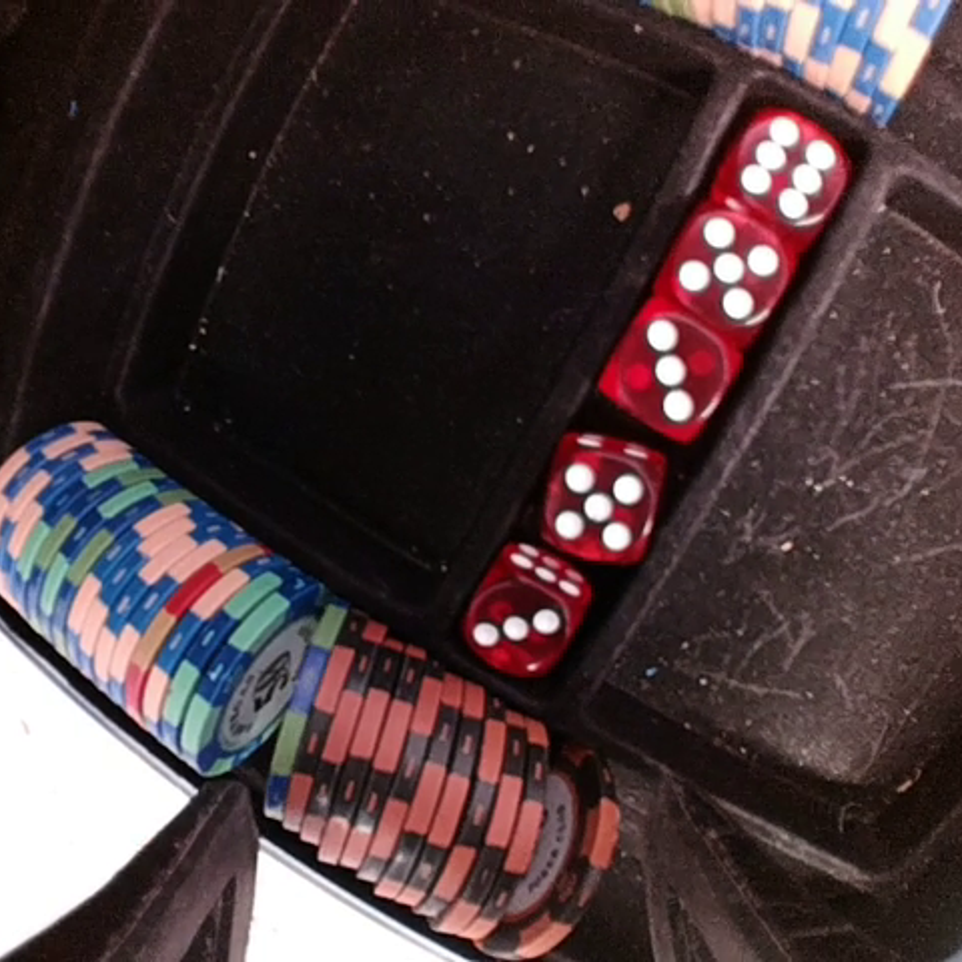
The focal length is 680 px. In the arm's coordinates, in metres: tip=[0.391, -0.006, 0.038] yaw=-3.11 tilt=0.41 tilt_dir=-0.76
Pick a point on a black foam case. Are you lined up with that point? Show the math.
Black foam case: pixel (315, 245)
Spot straight below the gripper: (451, 817)
Gap right in the picture ≈ -0.033 m
Gap up in the picture ≈ 0.087 m
Picture right, in the arm's axes = (cos(yaw), sin(yaw)) = (cos(-3.11), sin(-3.11)) = (-1.000, -0.032)
Picture up, in the arm's axes = (-sin(yaw), cos(yaw)) = (0.032, -1.000)
Move = gap right × picture right + gap up × picture up = -0.033 × (-1.000, -0.032) + 0.087 × (0.032, -1.000) = (0.036, -0.086) m
Goal = tip + move = (0.391, -0.006) + (0.036, -0.086) = (0.427, -0.092) m
Length of the move = √(0.036² + (-0.086)²) = 0.093 m
Lined up (within 0.02 m)? 0.093 ≥ 0.02, so no
